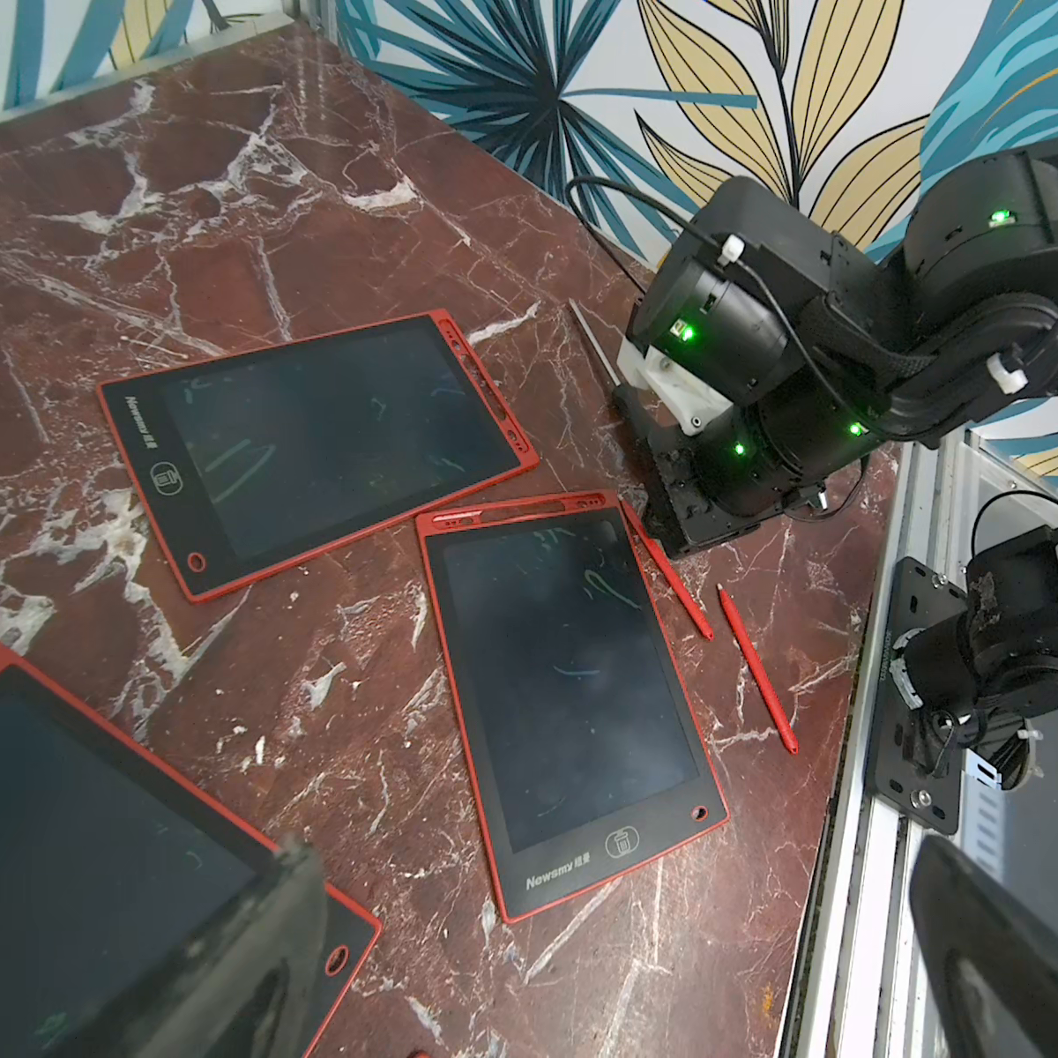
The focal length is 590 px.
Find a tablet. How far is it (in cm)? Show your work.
Position in the image: (292, 446)
Edges: (142, 497), (478, 361)
Span in the image = sqrt((478 - 142)**2 + (497 - 361)**2) = 362 px
Actual span ~ 22.3 cm
Distance = focal length * actual span / span in the image = 590 * 22.3 / 362 = 36.3 cm
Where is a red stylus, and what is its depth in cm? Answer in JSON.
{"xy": [791, 743], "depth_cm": 40.2}
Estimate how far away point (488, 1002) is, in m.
0.28
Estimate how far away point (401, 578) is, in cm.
36.0
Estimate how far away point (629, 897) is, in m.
0.33
